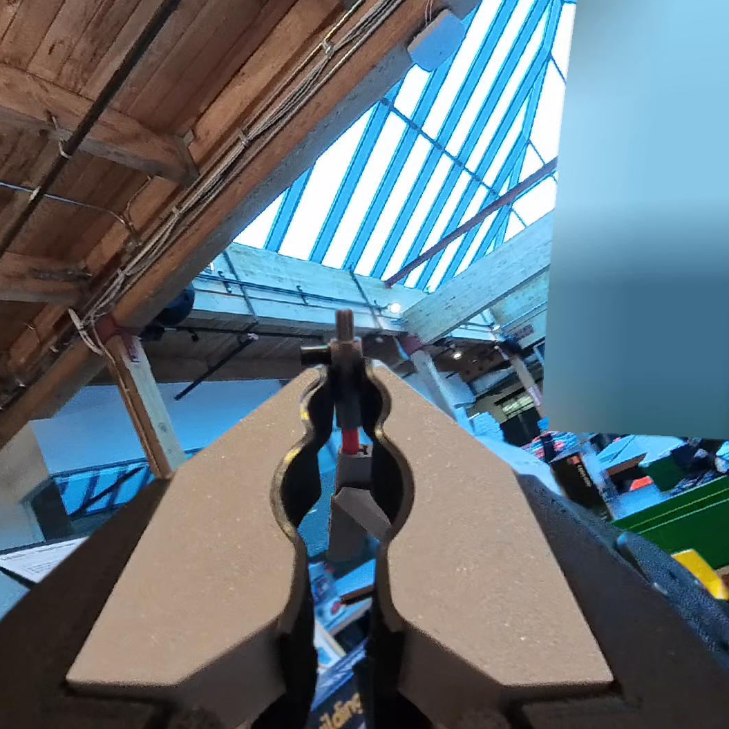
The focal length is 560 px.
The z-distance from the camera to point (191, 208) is 331.6 cm.
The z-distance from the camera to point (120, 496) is 472.8 cm.
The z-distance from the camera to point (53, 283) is 363.3 cm.
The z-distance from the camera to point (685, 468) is 163.7 cm.
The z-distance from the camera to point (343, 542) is 15.5 cm.
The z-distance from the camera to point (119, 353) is 373.6 cm.
